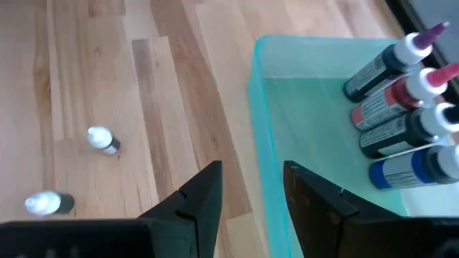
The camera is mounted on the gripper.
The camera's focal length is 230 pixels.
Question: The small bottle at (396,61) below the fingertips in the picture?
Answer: no

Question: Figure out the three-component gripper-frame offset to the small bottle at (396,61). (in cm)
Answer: 15.7 cm to the right / 3.8 cm up / 14.9 cm forward

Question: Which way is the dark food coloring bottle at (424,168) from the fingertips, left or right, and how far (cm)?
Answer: 16.4 cm to the right

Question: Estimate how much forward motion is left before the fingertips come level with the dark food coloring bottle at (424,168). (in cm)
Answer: roughly 8.7 cm

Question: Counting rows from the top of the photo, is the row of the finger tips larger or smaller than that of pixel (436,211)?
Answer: smaller

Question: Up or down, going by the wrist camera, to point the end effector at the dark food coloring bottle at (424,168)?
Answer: down

